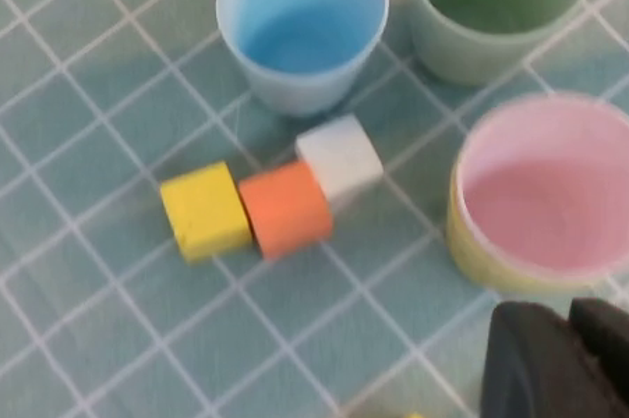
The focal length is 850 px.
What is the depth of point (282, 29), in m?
0.458
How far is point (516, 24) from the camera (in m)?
0.460
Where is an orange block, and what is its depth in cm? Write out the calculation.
Position in the image: (286, 204)
Opposite edges: (273, 170), (300, 245)
Size in pixels = √((300 − 273)² + (245 − 170)²) = 80 px
Real size ≈ 3.8 cm
Distance = focal length × real size / size in pixels = 850 × 3.8 / 80 = 40.4 cm
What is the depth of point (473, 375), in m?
0.407
